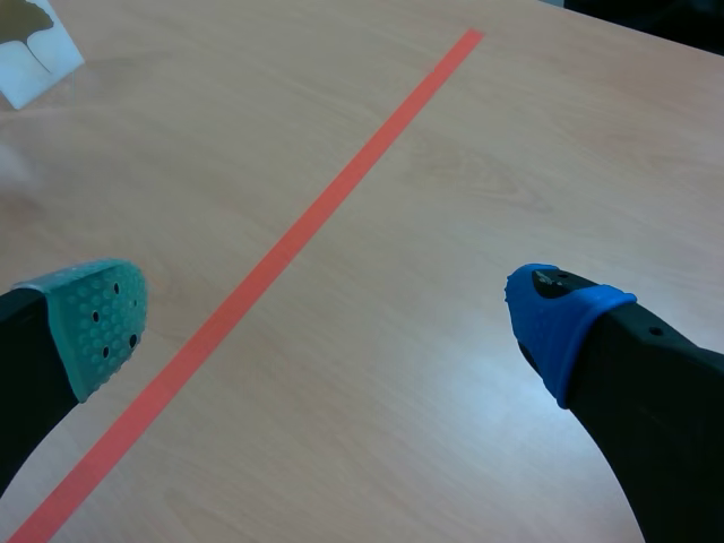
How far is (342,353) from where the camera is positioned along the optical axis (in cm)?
31.3

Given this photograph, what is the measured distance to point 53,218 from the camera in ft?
1.233

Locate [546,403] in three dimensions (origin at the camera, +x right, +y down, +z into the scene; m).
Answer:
(0.118, 0.089, 0.293)

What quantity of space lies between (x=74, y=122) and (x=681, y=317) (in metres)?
0.564

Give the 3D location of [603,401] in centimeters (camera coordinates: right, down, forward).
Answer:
(4.3, 2.4, 8.0)

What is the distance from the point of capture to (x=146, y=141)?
0.419m

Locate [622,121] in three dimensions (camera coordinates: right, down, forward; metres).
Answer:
(0.244, -0.142, 0.420)

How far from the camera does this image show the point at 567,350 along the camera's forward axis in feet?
0.286

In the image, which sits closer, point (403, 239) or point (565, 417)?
point (565, 417)

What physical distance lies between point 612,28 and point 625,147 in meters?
0.186

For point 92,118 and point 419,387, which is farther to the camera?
point 92,118

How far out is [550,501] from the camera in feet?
0.866

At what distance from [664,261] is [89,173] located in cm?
49.8

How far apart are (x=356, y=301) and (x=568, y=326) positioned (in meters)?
0.252

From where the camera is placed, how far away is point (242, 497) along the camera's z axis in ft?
0.880

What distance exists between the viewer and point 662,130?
414 millimetres

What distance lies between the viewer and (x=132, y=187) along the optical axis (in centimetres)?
39.2

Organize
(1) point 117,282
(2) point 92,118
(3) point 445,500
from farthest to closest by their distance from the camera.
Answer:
(2) point 92,118, (3) point 445,500, (1) point 117,282

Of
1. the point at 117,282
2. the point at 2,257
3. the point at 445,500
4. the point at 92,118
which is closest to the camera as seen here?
the point at 117,282

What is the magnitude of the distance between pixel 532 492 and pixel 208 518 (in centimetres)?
19.6

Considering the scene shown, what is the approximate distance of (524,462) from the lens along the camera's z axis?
275 millimetres

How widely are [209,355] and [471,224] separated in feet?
0.743

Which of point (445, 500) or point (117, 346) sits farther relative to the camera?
point (445, 500)
